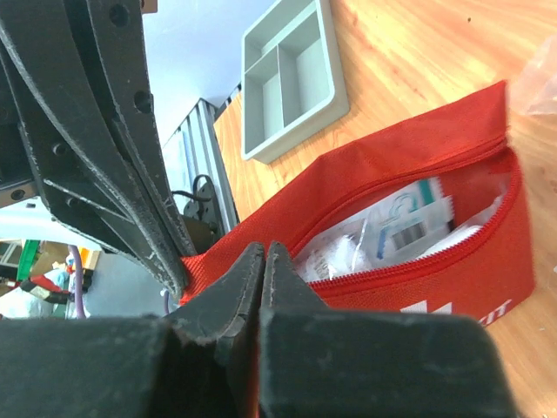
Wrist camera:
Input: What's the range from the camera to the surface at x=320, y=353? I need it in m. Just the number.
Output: 0.032
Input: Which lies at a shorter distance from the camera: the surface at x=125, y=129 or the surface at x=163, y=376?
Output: surface at x=163, y=376
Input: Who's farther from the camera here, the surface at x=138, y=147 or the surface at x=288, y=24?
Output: surface at x=288, y=24
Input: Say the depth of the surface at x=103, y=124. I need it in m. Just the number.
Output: 0.141
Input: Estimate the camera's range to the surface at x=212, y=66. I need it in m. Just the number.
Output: 0.640
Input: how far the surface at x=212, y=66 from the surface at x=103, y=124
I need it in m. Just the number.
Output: 0.545
